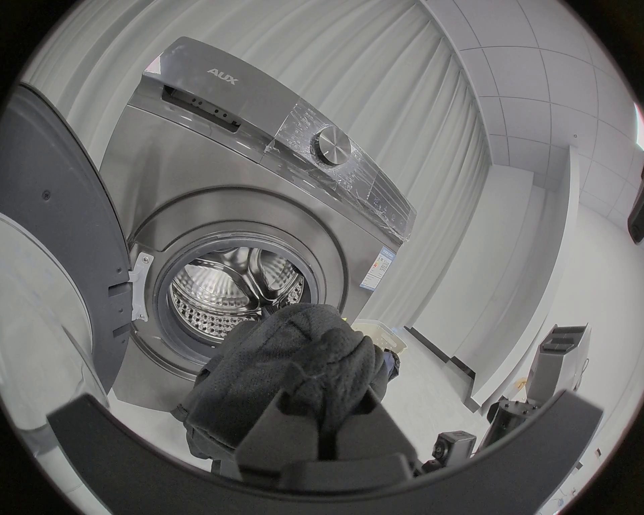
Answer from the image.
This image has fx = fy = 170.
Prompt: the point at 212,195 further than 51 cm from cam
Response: nope

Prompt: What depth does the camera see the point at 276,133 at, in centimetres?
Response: 20.0 cm

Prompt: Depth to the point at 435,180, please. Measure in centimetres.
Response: 122.9 cm

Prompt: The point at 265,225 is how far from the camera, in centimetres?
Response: 26.9 cm

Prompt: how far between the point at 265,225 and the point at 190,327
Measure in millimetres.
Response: 312 mm

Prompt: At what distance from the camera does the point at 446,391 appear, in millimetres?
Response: 1117 mm

